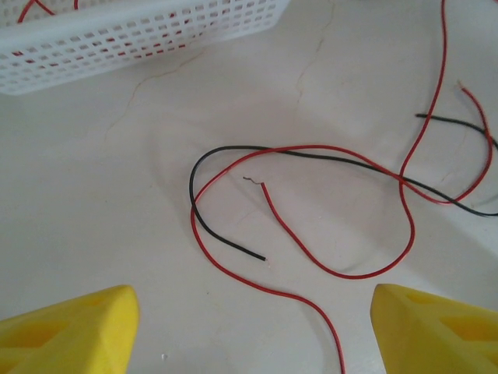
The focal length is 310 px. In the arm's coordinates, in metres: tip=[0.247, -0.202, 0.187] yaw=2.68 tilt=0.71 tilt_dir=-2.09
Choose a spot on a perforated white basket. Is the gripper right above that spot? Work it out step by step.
Perforated white basket: at (47, 51)
Going straight down, the gripper lands at: (245, 280)
Offset right in the image: about -0.143 m
Offset up in the image: about 0.164 m
Image right, in the arm's axes = (cos(yaw), sin(yaw)) = (cos(2.68), sin(2.68)) = (-0.895, 0.445)
Image up, in the arm's axes = (-sin(yaw), cos(yaw)) = (-0.445, -0.895)
Move = offset right * image right + offset up * image up = -0.143 * (-0.895, 0.445) + 0.164 * (-0.445, -0.895) = (0.055, -0.210) m
New position = tip + move = (0.247, -0.202) + (0.055, -0.210) = (0.302, -0.412) m
Length of the move = sqrt(0.055^2 + (-0.210)^2) = 0.217 m
Lined up (within 0.02 m)? 0.217 >= 0.02, so no
